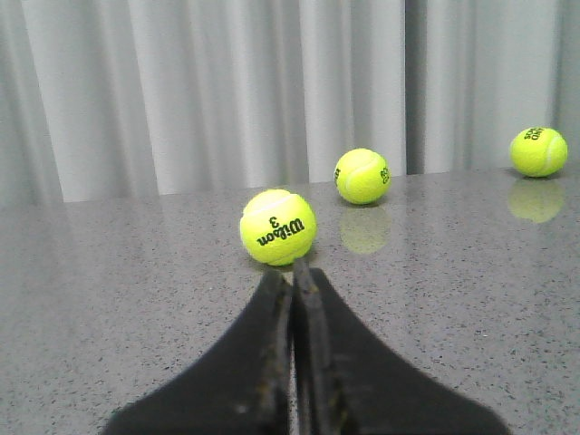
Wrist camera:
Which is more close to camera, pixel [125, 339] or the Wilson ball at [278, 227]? Pixel [125, 339].
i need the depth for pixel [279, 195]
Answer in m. About 0.392 m.
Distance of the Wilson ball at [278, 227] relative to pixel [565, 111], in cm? About 55.1 cm.
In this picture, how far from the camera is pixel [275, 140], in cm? About 66.6 cm.
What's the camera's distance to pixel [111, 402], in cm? About 25.1 cm.
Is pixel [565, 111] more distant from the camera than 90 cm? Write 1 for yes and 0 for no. 0
